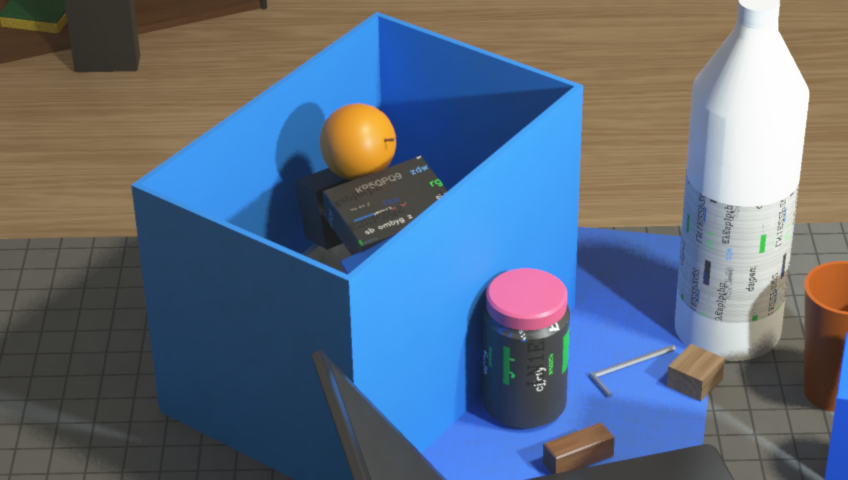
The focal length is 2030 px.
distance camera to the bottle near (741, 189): 1.55 m
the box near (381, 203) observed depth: 1.55 m
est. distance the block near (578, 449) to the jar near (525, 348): 0.09 m
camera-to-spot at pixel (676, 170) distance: 3.12 m
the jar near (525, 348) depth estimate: 1.53 m
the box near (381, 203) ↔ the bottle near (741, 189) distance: 0.28 m
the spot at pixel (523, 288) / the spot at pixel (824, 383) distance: 0.25 m
